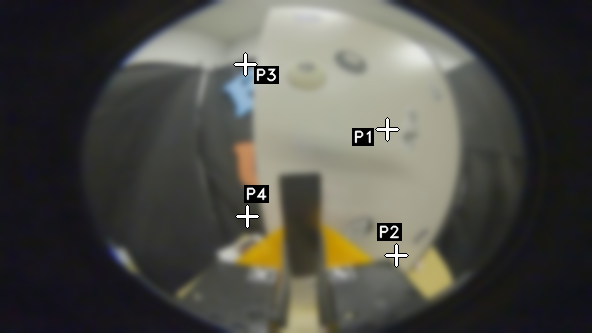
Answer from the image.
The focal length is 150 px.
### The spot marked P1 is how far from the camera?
148 mm

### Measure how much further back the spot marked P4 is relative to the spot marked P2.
609 mm

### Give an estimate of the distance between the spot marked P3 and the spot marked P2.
1216 mm

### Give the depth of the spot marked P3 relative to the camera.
690 mm

